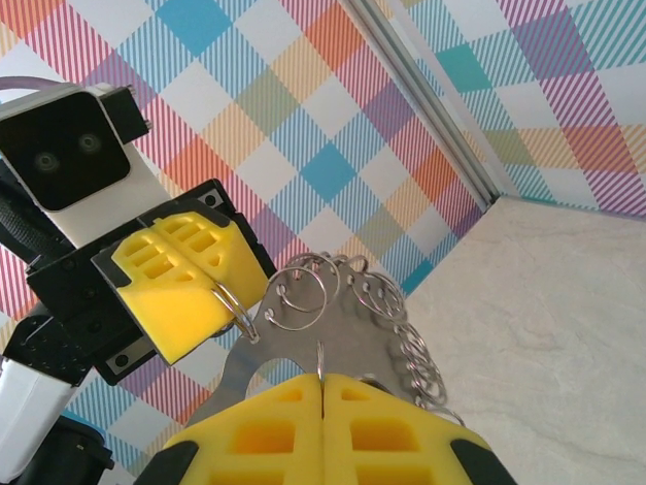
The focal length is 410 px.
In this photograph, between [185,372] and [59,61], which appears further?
[185,372]

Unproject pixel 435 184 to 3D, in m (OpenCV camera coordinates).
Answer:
(0.245, -0.127, 0.890)

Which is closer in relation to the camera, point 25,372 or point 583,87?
point 25,372

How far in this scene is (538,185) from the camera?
782mm

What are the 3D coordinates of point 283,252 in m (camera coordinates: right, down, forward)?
(-0.077, 0.019, 0.797)

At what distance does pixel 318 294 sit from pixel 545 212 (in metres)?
0.758

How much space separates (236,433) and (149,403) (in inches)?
32.33

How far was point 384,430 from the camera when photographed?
72 millimetres

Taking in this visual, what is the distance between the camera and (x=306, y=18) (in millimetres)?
716

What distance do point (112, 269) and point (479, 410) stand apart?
569 mm

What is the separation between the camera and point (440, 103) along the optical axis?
2.674 ft

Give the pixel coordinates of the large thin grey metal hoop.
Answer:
(324, 296)

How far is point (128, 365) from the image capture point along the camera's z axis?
0.197 metres

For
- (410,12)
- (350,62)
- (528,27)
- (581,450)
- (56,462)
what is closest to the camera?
(56,462)

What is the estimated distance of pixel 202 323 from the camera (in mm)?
138

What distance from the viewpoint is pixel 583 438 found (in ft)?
1.546

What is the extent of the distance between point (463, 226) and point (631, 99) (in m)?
0.464

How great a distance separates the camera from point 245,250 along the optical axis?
15.7 centimetres
